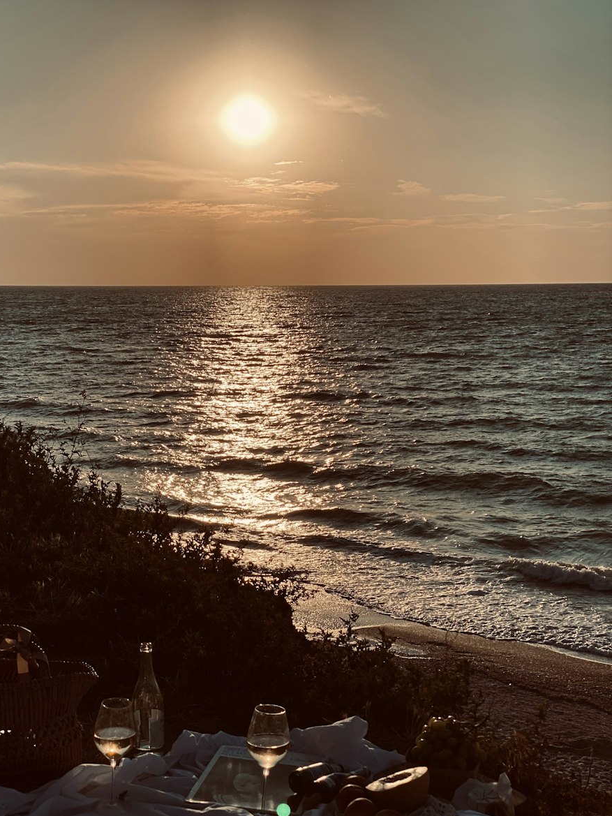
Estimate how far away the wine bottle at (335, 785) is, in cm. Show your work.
Edges: (306, 791), (364, 794)
Actual size ≈ 30.6 cm
Size in the image = sqrt((364 - 306)^2 + (794 - 791)^2) = 58 px
Focal length ≈ 870 px
Distance from the camera = focal length * actual size / size in the image = 870 * 30.6 / 58 = 459.0 cm
